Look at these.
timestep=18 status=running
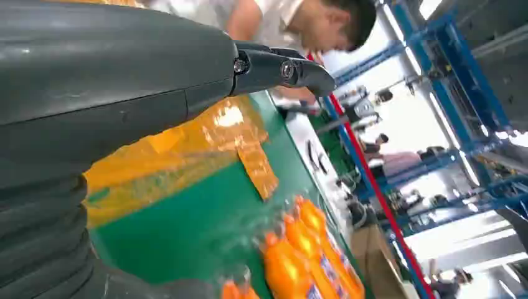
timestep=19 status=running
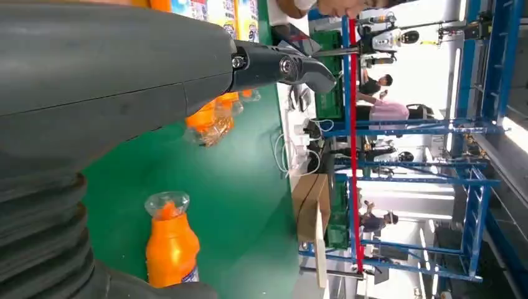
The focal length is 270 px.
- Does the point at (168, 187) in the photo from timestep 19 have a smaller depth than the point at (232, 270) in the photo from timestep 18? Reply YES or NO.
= NO.
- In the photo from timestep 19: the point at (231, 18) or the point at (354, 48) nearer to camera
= point at (231, 18)
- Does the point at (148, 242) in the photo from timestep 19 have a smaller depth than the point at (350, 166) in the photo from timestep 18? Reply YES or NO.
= YES.
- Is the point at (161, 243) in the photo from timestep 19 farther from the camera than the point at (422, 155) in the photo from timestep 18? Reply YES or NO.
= NO.
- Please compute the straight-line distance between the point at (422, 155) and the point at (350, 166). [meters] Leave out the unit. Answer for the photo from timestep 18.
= 0.8
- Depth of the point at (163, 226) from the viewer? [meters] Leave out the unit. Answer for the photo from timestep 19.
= 0.4
